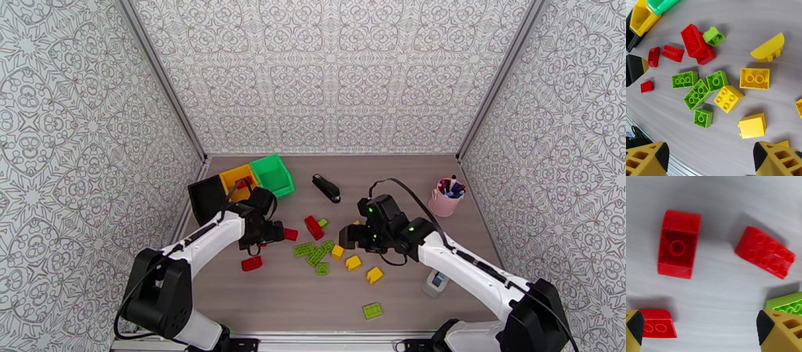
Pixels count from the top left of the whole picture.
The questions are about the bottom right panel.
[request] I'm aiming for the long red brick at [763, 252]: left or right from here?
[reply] right
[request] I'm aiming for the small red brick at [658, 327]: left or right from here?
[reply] left
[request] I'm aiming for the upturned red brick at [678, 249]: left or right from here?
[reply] left
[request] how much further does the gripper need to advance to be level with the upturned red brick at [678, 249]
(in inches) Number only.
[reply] 2.0
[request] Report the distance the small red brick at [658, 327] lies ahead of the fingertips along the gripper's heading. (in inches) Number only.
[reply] 1.1
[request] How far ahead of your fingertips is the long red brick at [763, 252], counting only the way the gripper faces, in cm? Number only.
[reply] 5.3
